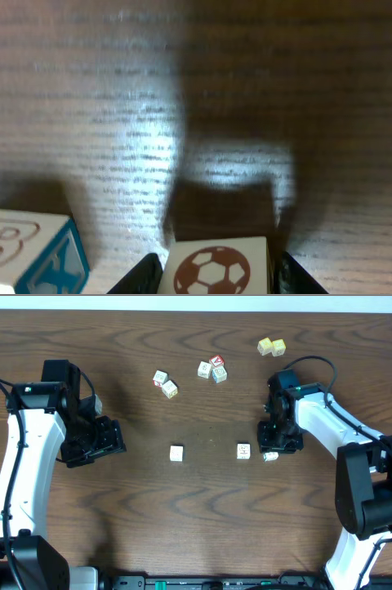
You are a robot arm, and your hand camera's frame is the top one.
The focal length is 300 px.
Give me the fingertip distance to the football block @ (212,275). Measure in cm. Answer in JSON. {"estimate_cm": 1.3}
